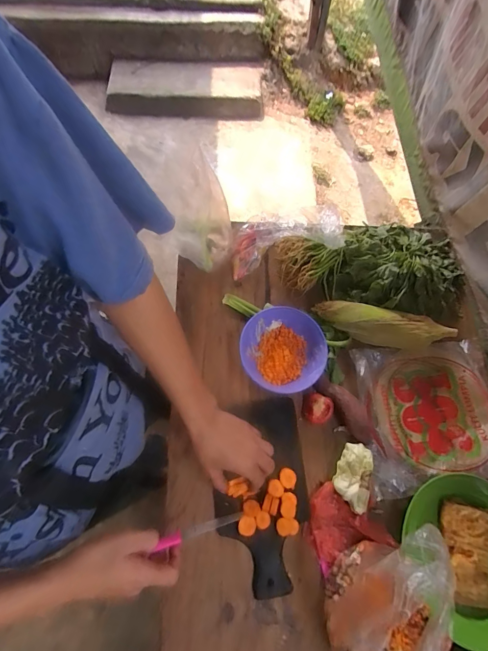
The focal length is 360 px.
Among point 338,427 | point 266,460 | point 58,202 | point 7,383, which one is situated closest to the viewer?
point 7,383

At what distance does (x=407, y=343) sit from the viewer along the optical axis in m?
0.651

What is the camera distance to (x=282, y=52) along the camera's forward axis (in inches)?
83.12

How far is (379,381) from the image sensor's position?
658 mm

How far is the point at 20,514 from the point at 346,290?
593mm

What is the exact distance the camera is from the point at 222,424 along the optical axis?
495mm

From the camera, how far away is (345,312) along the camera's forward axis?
643mm

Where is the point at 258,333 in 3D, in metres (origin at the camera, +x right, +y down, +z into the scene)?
(0.028, 0.012, 0.650)

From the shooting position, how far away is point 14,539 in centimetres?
34.7

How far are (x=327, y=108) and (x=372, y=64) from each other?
401 millimetres

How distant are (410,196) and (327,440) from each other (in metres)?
1.907

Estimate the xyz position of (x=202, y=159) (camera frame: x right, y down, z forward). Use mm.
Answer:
(-70, -285, 593)

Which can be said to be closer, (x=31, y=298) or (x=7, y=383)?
(x=7, y=383)

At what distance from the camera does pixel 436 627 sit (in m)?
0.451

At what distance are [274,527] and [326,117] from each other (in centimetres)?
233.0

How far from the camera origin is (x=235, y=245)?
0.698m

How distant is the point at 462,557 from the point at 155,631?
3.769ft

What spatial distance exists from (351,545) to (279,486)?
0.461ft

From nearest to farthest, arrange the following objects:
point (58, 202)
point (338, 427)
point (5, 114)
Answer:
1. point (5, 114)
2. point (58, 202)
3. point (338, 427)

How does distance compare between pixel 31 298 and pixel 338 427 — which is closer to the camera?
pixel 31 298

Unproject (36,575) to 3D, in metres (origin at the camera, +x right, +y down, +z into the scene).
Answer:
(-0.208, 0.249, 0.385)

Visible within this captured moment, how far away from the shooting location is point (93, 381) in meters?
0.381

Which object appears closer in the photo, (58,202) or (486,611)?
(58,202)
